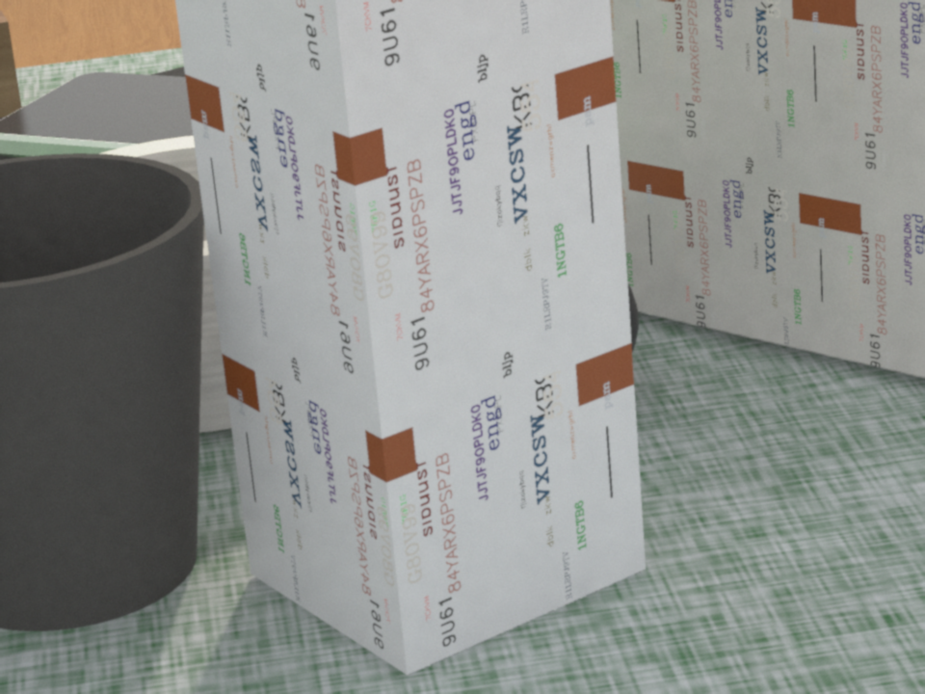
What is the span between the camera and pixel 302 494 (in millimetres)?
566

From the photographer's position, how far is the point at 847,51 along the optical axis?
2.102ft

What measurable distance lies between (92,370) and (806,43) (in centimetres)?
20.6

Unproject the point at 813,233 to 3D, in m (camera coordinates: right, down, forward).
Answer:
(0.090, -0.029, 0.668)

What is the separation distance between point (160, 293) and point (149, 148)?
0.590 feet

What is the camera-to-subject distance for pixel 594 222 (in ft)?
1.80

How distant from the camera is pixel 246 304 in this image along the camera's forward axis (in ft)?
1.84

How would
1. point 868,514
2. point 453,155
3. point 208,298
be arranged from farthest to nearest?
1. point 208,298
2. point 868,514
3. point 453,155

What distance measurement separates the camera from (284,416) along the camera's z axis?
0.56 m

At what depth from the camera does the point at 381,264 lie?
0.52 metres

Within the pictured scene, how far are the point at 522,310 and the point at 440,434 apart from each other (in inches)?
1.22

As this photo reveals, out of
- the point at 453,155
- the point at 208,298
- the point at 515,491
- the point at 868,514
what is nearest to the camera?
the point at 453,155

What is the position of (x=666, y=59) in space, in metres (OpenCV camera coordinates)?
(0.053, -0.075, 0.678)

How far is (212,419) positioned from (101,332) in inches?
4.73

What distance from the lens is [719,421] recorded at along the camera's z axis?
0.66 metres

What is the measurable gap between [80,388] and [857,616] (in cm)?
17.3

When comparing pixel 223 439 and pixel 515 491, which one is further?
pixel 223 439

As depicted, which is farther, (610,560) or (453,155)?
(610,560)

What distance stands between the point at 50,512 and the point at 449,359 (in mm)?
99

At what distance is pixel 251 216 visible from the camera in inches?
21.51

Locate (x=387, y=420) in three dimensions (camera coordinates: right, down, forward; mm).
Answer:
(-15, 15, 529)

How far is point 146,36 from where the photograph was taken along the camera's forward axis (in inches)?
127.16

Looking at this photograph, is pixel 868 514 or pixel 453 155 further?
pixel 868 514
